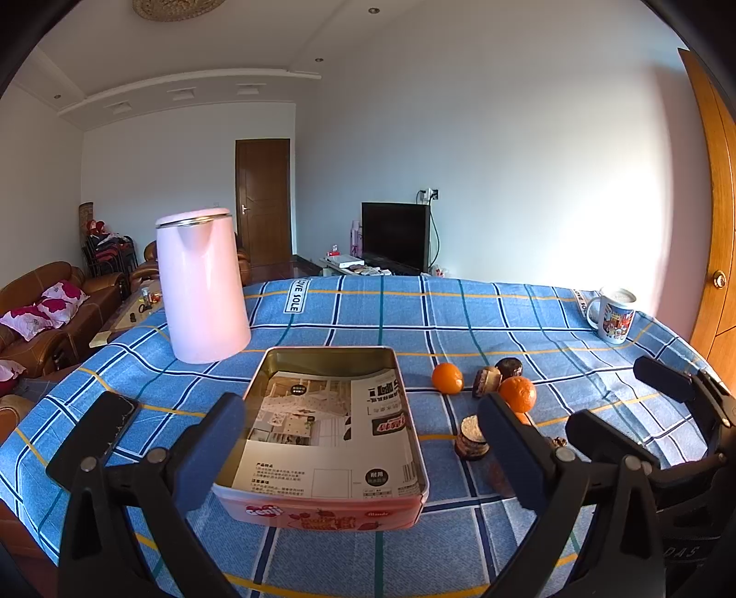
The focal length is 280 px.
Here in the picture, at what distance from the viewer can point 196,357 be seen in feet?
1.177

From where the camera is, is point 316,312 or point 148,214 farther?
point 148,214

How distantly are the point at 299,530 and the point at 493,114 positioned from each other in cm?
179.4

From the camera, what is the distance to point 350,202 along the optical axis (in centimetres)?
272.4

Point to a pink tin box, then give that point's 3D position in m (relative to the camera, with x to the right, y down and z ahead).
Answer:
(322, 511), at (-0.024, 0.125, 0.146)

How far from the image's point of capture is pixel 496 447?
3.46 inches

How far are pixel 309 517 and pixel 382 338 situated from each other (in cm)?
31.8

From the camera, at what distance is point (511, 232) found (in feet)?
4.297

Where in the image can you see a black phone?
(104, 423)

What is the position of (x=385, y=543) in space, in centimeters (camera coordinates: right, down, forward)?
(1.8, 16.2, 15.0)

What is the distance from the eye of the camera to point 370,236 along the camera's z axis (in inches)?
87.63

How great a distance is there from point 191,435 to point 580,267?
1471mm

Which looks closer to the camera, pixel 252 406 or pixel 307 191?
pixel 252 406

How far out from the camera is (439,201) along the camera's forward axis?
171.5 cm

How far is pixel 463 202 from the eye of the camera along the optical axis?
154.0 centimetres

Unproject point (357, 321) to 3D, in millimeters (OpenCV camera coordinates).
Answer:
(-4, 12, 480)

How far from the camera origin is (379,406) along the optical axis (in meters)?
0.289

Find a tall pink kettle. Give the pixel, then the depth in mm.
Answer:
[203, 290], 341 mm

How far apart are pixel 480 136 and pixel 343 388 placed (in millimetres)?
1626

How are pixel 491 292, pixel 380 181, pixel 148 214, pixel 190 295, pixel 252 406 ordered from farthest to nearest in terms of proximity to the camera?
pixel 148 214 → pixel 380 181 → pixel 491 292 → pixel 190 295 → pixel 252 406
